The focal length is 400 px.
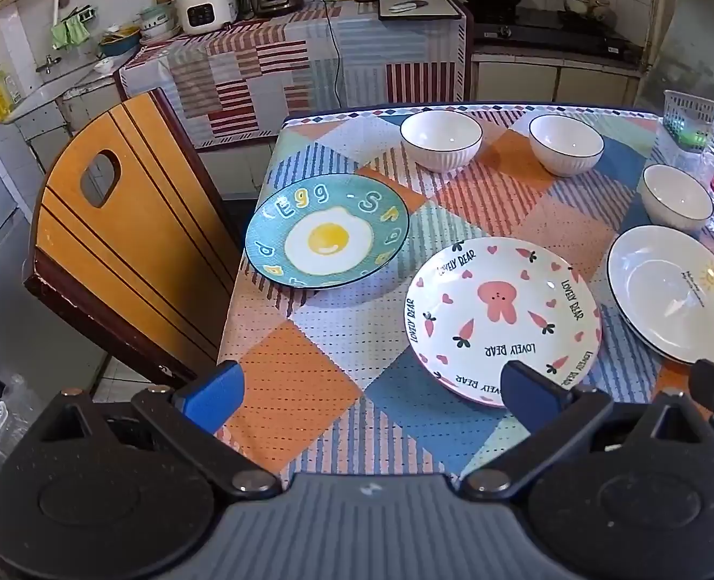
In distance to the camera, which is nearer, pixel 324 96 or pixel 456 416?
pixel 456 416

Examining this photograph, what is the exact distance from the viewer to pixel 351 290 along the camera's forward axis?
1.451ft

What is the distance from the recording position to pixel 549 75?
1.212m

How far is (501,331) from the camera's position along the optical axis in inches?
14.89

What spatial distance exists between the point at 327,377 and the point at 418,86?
1253mm

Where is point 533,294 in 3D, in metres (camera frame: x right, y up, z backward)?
(0.188, -0.006, -0.399)

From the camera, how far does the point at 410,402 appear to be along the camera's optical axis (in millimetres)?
354

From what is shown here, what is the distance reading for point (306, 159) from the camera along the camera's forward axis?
612 millimetres

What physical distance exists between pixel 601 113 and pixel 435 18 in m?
0.729

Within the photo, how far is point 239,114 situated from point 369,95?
1.659 ft

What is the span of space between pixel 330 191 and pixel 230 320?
218 millimetres

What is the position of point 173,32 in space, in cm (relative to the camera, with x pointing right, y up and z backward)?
(-79.7, 108.6, -131.9)

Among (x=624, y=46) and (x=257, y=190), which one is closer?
(x=624, y=46)

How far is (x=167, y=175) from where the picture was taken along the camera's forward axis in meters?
0.557

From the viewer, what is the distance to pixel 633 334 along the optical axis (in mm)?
354

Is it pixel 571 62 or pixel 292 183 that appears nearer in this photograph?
pixel 292 183

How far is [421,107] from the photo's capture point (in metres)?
0.680

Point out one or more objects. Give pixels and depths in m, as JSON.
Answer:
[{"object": "stove", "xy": [551, 29], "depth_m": 1.131}, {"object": "white sun plate", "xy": [673, 292], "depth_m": 0.369}, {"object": "teal egg plate", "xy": [326, 233], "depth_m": 0.492}, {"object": "pink rabbit plate", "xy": [502, 317], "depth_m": 0.388}, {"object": "wooden chair", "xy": [115, 239], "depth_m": 0.432}]
